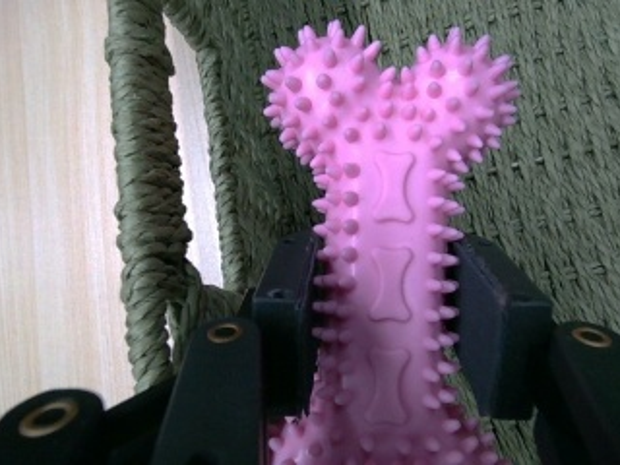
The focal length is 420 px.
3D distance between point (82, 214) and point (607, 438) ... 9.6 inches.
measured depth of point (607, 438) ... 1.8 inches.
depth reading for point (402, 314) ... 3.0 inches.
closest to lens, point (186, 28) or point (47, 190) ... Point (186, 28).
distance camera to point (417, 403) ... 2.9 inches.
